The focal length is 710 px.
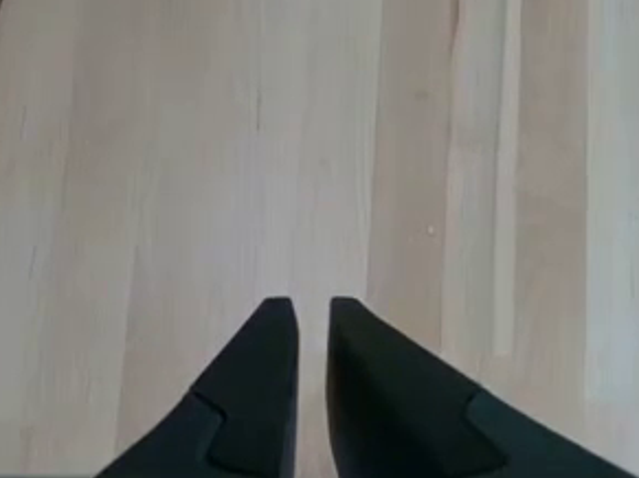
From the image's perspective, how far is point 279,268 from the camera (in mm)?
431

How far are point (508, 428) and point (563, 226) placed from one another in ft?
1.411

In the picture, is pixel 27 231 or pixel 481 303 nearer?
pixel 27 231

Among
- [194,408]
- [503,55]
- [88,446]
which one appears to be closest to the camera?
[194,408]

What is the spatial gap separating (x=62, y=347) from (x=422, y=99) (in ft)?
0.886

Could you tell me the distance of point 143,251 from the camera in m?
0.414

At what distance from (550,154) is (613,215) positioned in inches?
2.24

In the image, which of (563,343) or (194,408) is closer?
(194,408)

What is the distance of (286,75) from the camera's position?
0.446 m

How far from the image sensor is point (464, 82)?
47.3cm

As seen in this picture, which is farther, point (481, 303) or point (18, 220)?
point (481, 303)

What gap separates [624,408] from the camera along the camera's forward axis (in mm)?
470

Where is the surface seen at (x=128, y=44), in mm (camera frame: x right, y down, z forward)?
(-118, -120, 426)

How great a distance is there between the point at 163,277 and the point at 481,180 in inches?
8.25

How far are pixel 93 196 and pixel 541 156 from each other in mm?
285

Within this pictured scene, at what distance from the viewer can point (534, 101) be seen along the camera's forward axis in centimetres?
48.2

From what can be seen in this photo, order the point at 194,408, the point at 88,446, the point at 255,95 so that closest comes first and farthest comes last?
1. the point at 194,408
2. the point at 88,446
3. the point at 255,95

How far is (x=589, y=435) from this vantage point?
0.463m

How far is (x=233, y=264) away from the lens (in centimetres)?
42.5

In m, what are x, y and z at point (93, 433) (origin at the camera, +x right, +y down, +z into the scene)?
(-0.129, 0.111, 0.395)

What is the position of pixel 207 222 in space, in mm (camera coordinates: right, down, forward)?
(-68, -10, 424)

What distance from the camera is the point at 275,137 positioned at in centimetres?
44.0

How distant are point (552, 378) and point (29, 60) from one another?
0.375 meters
